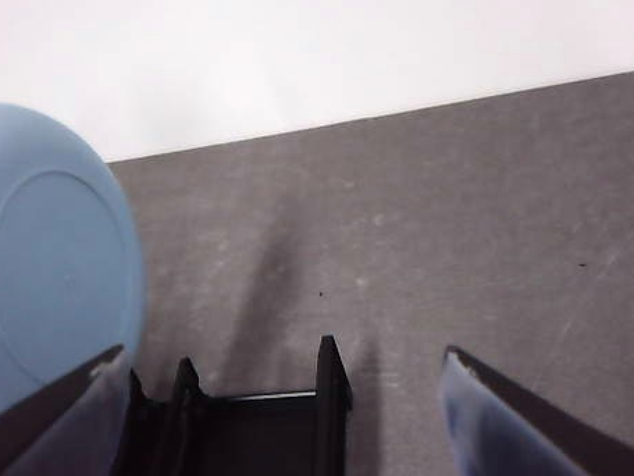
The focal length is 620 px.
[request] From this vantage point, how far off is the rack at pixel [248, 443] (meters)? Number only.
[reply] 0.480
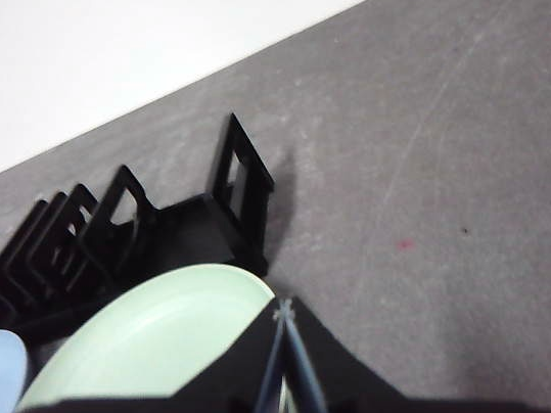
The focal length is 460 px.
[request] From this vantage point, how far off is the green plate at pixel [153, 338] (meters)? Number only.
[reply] 0.306
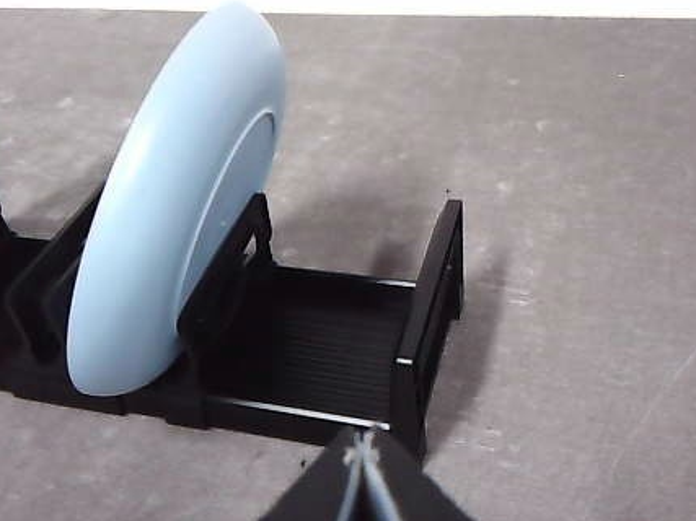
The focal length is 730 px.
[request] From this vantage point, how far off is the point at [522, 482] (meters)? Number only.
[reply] 0.341
